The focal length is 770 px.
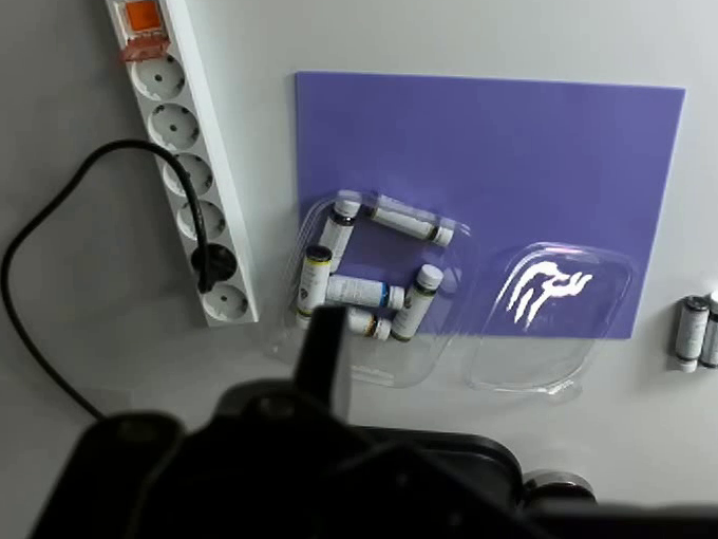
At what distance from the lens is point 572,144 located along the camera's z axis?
2.154 feet

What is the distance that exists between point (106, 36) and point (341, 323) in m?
0.555

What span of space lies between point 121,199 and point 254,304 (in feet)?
0.491

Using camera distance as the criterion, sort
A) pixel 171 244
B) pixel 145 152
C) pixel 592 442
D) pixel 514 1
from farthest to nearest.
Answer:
pixel 592 442 > pixel 171 244 > pixel 145 152 > pixel 514 1

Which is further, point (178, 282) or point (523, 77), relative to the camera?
point (178, 282)

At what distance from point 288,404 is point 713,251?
0.681 m

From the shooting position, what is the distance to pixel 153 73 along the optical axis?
0.615 metres

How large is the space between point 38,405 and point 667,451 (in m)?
0.673

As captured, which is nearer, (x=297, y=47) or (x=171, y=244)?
(x=297, y=47)

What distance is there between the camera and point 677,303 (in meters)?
0.737

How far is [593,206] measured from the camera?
26.98 inches

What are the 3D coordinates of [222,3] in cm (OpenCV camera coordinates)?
(-10.6, -20.8, 61.1)

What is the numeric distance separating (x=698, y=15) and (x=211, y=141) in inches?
15.98

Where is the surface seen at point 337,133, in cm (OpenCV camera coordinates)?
(-1.8, -11.6, 66.1)

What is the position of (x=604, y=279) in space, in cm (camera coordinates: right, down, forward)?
(23.5, 1.0, 72.6)

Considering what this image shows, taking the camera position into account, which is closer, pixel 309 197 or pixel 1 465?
pixel 309 197

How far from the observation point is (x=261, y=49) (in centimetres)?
62.7

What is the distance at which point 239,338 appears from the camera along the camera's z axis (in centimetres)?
77.8

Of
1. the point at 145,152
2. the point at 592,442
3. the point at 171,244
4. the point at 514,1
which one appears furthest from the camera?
the point at 592,442

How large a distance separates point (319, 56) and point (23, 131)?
0.853 feet

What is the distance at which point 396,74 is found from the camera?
63.2cm

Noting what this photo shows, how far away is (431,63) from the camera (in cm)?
62.7

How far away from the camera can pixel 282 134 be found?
66.5 centimetres
